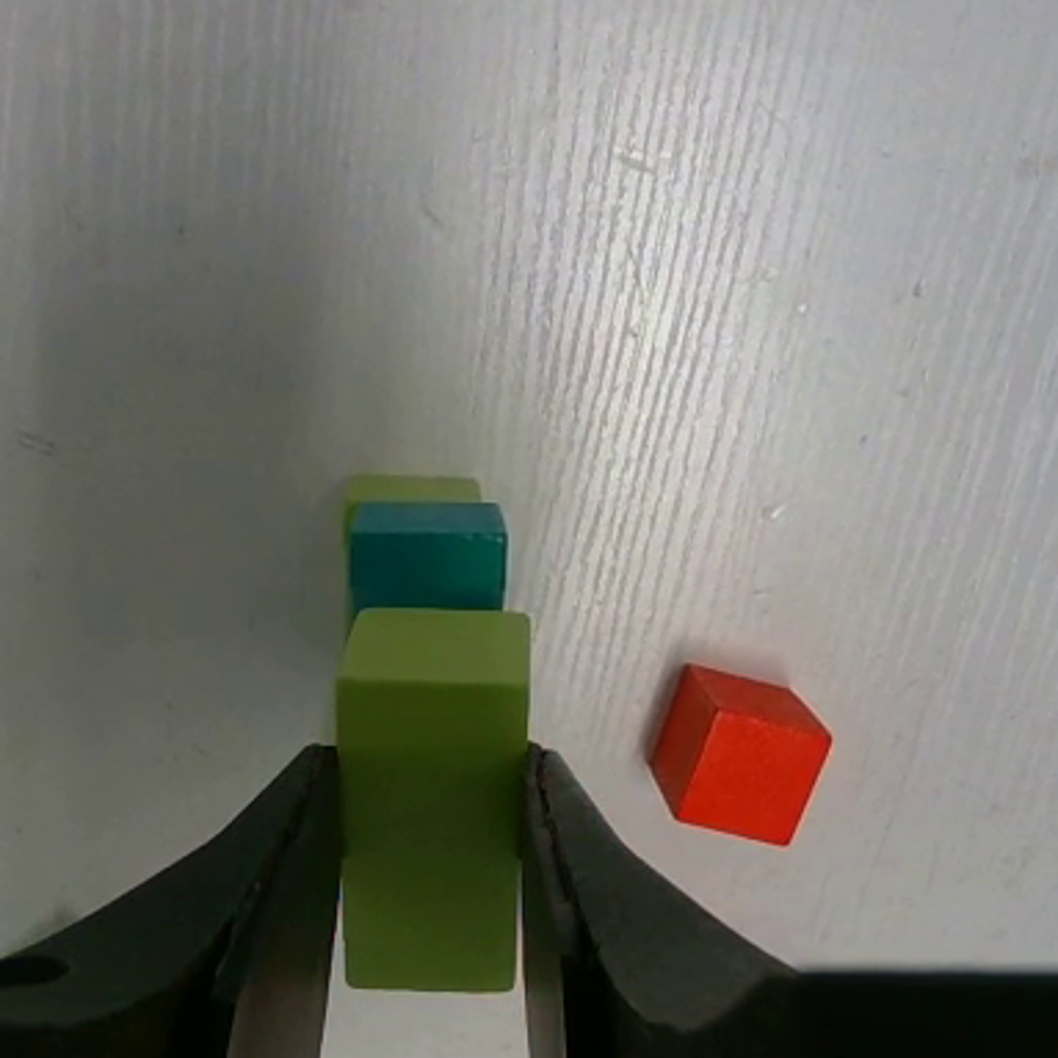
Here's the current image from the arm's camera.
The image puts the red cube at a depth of 20.9 centimeters.
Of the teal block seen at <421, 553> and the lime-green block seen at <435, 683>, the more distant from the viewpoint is the teal block.
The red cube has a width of 3.2 centimeters.
